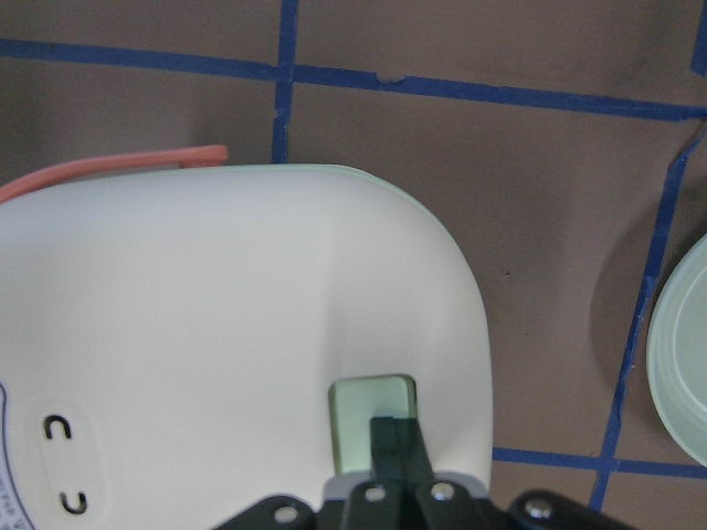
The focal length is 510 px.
How far away from the viewer does point (74, 147) sit? Answer in m.
Answer:
0.315 m
Point to the pale green button, then give the depth in m.
Answer:
(356, 411), 0.150 m
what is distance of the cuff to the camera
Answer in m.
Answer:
I can't find the cuff in this picture.
How far away from the viewer does the rice cooker at (221, 299) sit? Answer in m.
Answer:
0.145 m
